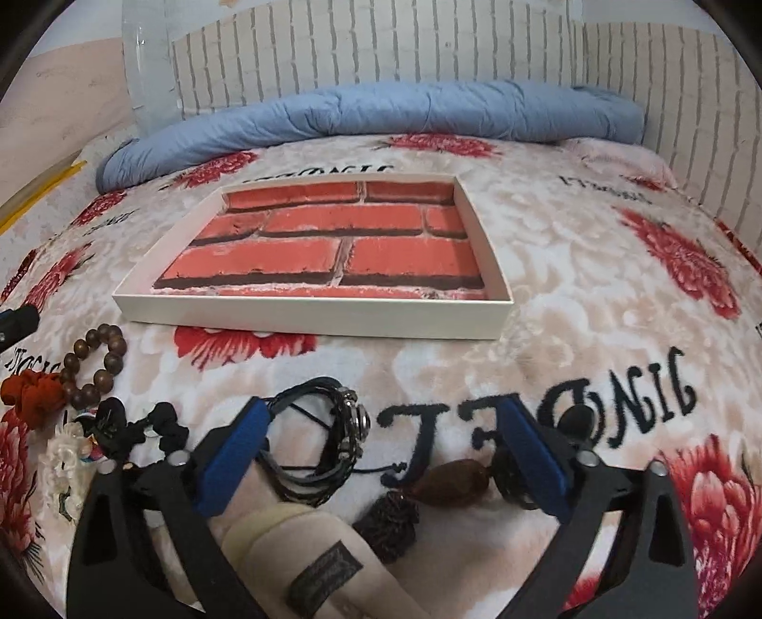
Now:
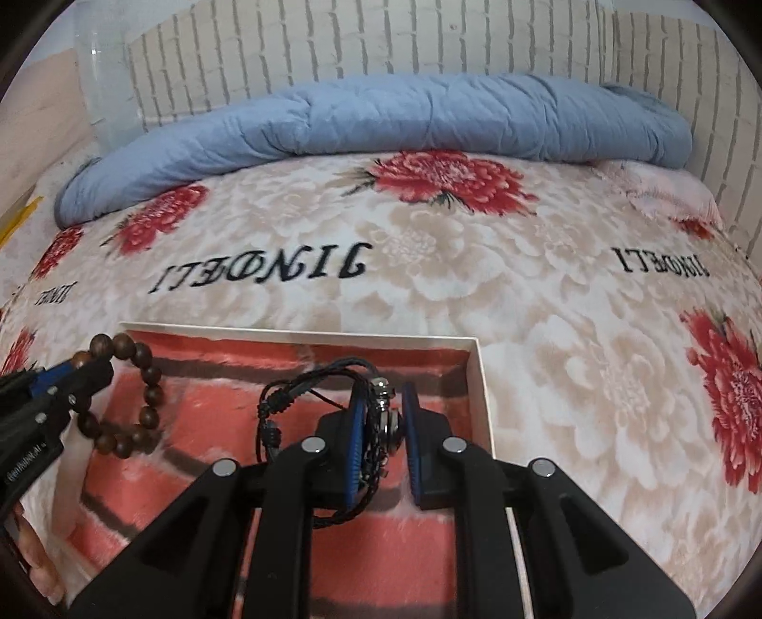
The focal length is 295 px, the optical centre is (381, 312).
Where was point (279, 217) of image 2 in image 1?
[328, 158]
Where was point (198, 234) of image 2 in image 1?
[264, 168]
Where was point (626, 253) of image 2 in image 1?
[569, 179]
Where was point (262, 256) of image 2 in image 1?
[322, 169]
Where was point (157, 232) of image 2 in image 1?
[221, 173]
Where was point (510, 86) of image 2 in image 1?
[488, 88]
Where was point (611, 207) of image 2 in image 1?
[565, 163]
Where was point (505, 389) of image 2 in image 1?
[477, 204]
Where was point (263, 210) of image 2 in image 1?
[314, 156]
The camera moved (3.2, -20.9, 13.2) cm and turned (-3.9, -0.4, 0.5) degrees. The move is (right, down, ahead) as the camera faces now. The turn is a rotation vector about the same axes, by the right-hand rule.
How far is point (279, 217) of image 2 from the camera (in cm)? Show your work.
Same point in image 1: (328, 158)
Lens distortion: too large to triangulate
Depth by eye ≈ 36.3 cm
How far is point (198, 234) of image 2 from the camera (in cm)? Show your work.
Same point in image 1: (264, 168)
Lens distortion: too large to triangulate
Depth by eye ≈ 36.1 cm
